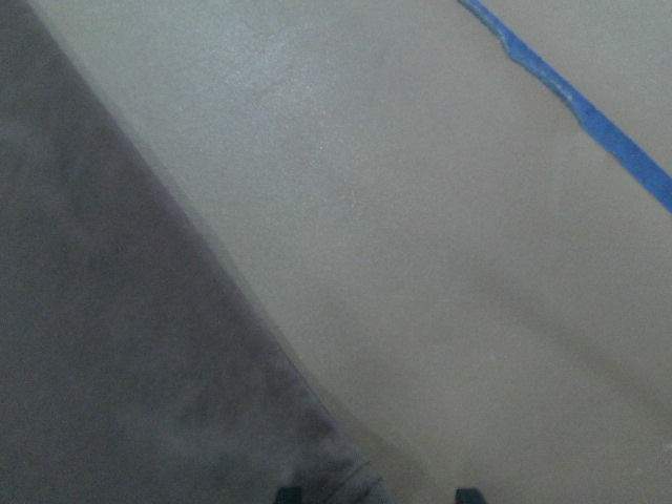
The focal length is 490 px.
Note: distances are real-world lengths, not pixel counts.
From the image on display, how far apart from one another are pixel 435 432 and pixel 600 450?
51 millimetres

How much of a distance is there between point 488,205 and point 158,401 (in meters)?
0.139

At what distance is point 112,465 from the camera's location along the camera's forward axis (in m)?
0.167

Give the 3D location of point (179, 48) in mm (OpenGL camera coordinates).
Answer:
(-71, 91, -219)

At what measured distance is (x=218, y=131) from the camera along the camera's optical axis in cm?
20.3

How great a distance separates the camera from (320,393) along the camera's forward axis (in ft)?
0.548

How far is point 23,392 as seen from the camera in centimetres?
17.8

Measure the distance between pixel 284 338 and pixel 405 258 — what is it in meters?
0.053

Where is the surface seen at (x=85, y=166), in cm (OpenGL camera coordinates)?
(-10.6, 3.5, -20.5)

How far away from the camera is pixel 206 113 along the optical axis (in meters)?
0.207

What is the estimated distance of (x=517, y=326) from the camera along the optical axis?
0.548 ft

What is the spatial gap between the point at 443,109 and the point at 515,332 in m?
0.091

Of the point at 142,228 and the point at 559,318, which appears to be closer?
the point at 559,318

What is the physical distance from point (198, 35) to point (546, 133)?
0.512ft

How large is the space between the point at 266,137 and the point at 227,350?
0.286ft

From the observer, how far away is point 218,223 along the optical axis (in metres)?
0.191

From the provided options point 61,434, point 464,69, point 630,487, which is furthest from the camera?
point 464,69

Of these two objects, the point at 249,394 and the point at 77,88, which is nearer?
the point at 249,394

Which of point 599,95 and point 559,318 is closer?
point 559,318

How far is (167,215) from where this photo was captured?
7.63 inches

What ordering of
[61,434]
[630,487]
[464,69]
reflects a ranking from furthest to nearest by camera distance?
[464,69] → [61,434] → [630,487]

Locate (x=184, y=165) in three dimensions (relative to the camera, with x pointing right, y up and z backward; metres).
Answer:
(-0.063, 0.035, -0.200)

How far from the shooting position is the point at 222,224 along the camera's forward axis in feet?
0.625
